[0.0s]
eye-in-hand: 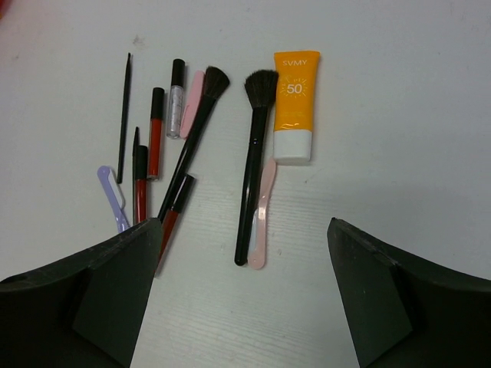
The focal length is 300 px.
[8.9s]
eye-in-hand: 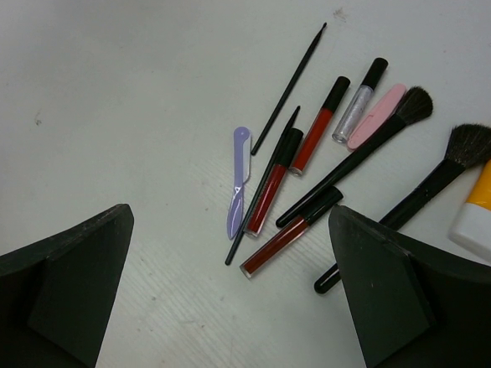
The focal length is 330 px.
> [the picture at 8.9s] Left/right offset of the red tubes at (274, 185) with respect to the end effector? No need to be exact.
The left/right displacement of the red tubes at (274, 185) relative to the tool tip is 4cm to the right.
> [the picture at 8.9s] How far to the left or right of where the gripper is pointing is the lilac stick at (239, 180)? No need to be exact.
Taken left-right from the claw, the lilac stick at (239, 180) is located 1cm to the right.
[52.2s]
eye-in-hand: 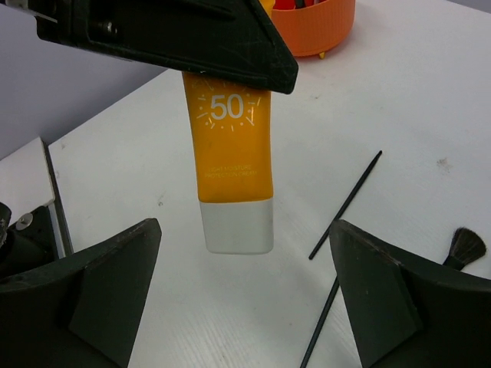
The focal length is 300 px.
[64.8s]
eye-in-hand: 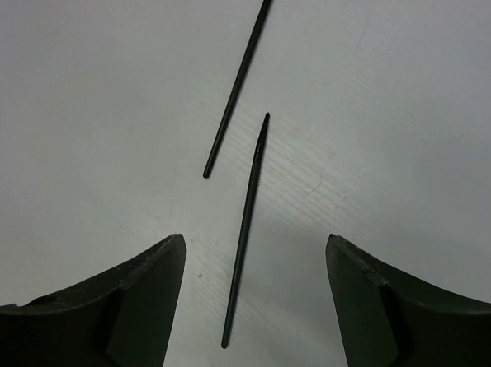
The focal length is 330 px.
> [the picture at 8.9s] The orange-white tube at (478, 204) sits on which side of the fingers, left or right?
The side of the gripper that the orange-white tube at (478, 204) is on is the right.
